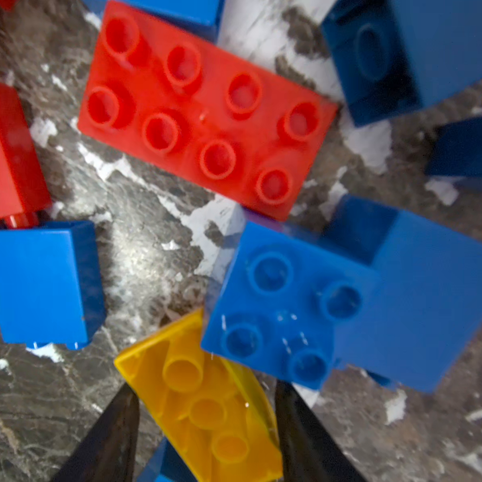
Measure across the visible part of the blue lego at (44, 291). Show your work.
Real size ≈ 3.8 cm
Edges: (36, 228), (52, 342)
Size in pixels = √((52 - 36)² + (342 - 228)²) = 115 px
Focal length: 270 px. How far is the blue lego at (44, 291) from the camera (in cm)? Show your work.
Distance = focal length · real size / size in pixels = 270 · 3.8 / 115 = 8.9 cm
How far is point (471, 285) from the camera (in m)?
0.064
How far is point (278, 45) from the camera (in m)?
0.083
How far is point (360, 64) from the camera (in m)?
0.072
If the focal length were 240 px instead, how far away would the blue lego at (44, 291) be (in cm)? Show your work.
Distance = focal length · real size / size in pixels = 240 · 3.8 / 115 = 7.9 cm
